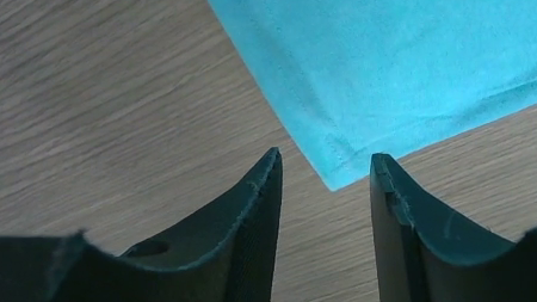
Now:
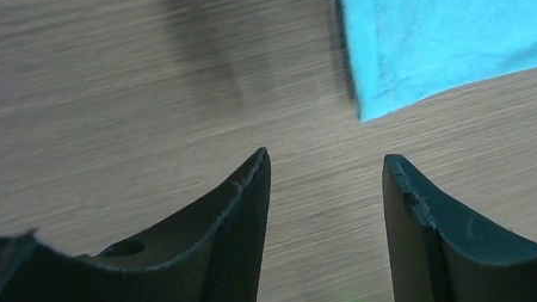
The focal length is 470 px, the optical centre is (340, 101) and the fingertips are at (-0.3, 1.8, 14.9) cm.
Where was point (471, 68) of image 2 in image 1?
[424, 132]
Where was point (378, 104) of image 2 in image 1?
[341, 175]
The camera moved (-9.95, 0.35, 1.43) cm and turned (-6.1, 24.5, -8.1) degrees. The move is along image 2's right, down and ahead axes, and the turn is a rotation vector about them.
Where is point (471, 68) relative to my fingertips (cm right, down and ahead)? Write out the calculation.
In image 1: (424, 132)
Lens distortion: small
Without the rotation = (424, 132) rotated by (6.1, -24.5, 8.1) degrees = (218, 79)
Shift in x = 218 - 471 = -253 px
Pixels from centre = 218 - 340 = -122 px
Depth = (focal length × move right - pixels from centre × move ahead) / shift = (470 × (-9.95) - (-122) × 1.43) / (-253) = (-4676.5 - (-174.46)) / (-253) = -4502.04 / (-253) = 17.8 cm
Right of the camera = (x - centre x) × depth / focal length = (471 - 340) × 17.8 / 470 = 5.0 cm
Down from the camera = (y - centre y) × depth / focal length = (68 - 101) × 17.8 / 470 = -1.2 cm
Offset = (right, down, depth) - fingertips = (5.0, -1.2, 17.8) - (-0.3, 1.8, 14.9) = (5.3, -3.0, 2.9) cm
Between the fingers? no
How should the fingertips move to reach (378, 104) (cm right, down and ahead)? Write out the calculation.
In image 1: (341, 175)
Lens distortion: small
Without the rotation = (341, 175) rotated by (6.1, -24.5, 8.1) degrees = (121, 113)
Shift in x = 121 - 378 = -257 px
Pixels from centre = 121 - 340 = -219 px
Depth = (focal length × move right - pixels from centre × move ahead) / shift = (470 × (-9.95) - (-219) × 1.43) / (-257) = (-4676.5 - (-313.17)) / (-257) = -4363.33 / (-257) = 17.0 cm
Right of the camera = (x - centre x) × depth / focal length = (378 - 340) × 17.0 / 470 = 1.4 cm
Down from the camera = (y - centre y) × depth / focal length = (104 - 101) × 17.0 / 470 = 0.1 cm
Offset = (right, down, depth) - fingertips = (1.4, 0.1, 17.0) - (-0.3, 1.8, 14.9) = (1.7, -1.7, 2.1) cm
Between the fingers? no
